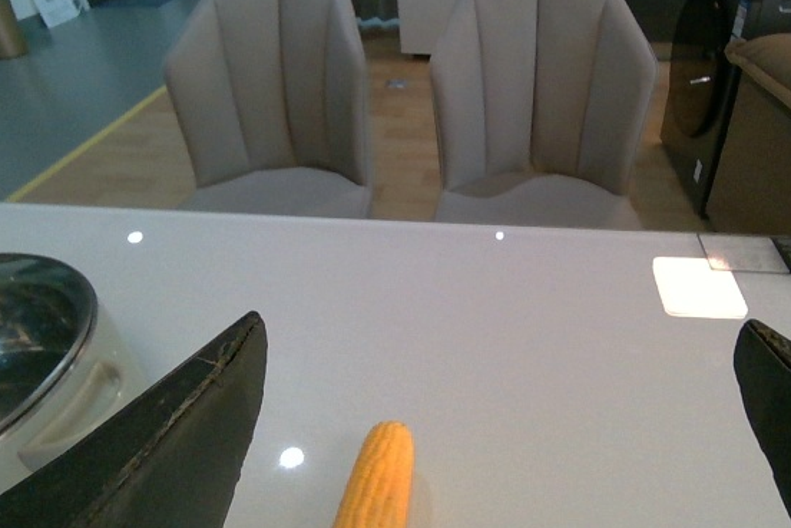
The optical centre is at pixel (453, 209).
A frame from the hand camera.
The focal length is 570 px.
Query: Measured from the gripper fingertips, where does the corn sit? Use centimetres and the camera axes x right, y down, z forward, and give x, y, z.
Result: (-6.1, 17.7, 26.8)
